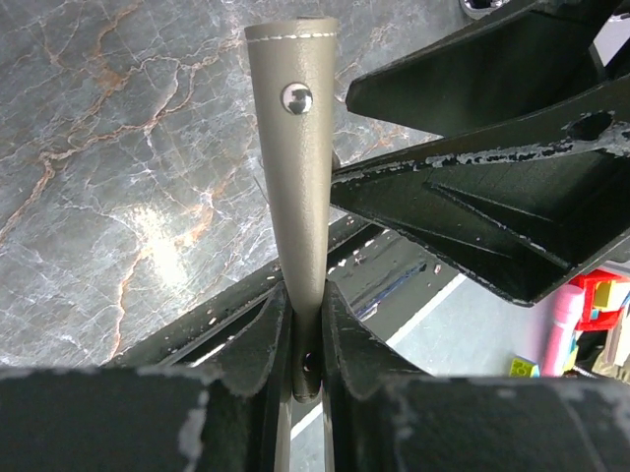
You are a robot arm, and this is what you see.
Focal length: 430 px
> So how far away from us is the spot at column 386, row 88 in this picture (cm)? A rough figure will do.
18cm
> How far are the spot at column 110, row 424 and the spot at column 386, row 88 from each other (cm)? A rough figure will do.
17cm
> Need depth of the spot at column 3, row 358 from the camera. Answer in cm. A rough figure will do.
20cm
